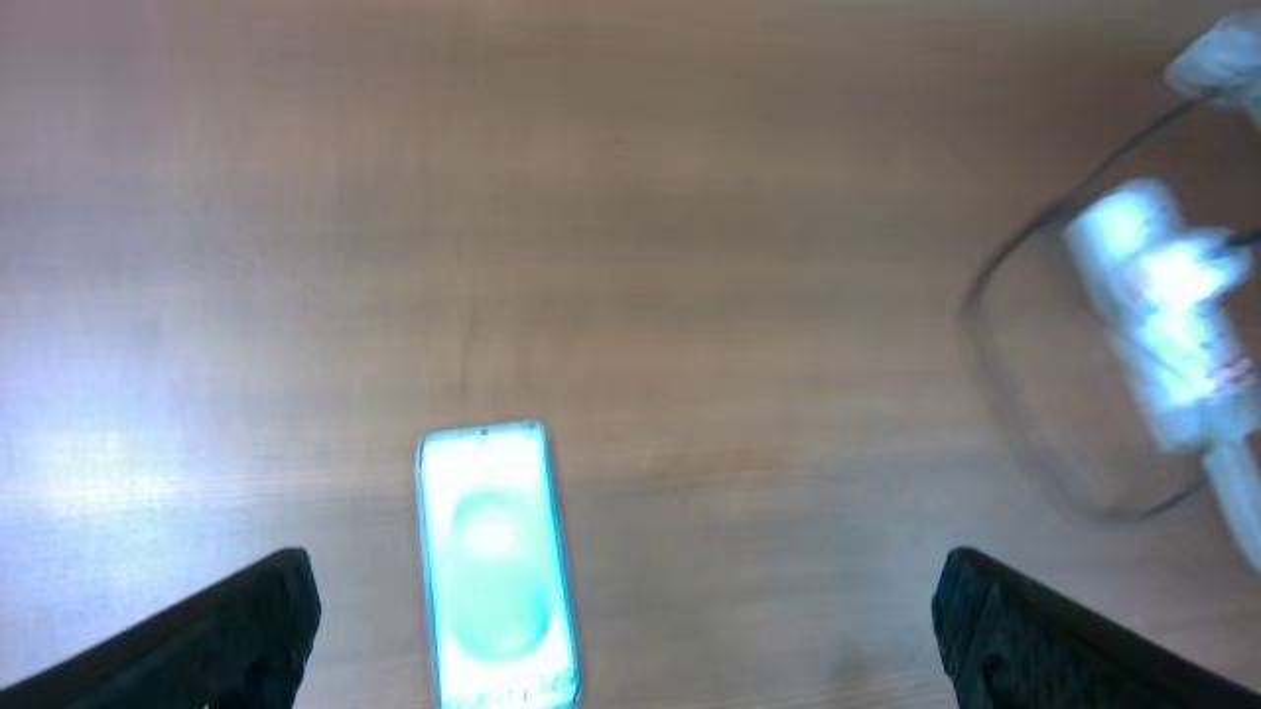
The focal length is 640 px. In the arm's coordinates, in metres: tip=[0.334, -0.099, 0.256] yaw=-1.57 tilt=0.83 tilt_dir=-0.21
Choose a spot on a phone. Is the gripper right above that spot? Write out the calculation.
Phone: at (493, 538)
Spot straight below the gripper: (517, 588)
Gap right in the picture ≈ -0.015 m
Gap up in the picture ≈ 0.025 m
Picture right, in the arm's axes = (cos(yaw), sin(yaw)) = (cos(-1.57), sin(-1.57)) = (0.001, -1.000)
Picture up, in the arm's axes = (-sin(yaw), cos(yaw)) = (1.000, 0.001)
Move = gap right × picture right + gap up × picture up = -0.015 × (0.001, -1.000) + 0.025 × (1.000, 0.001) = (0.025, 0.015) m
Goal = tip + move = (0.334, -0.099) + (0.025, 0.015) = (0.359, -0.084) m
Length of the move = √(0.025² + 0.015²) = 0.029 m
Lined up (within 0.02 m)? 0.029 ≥ 0.02, so no
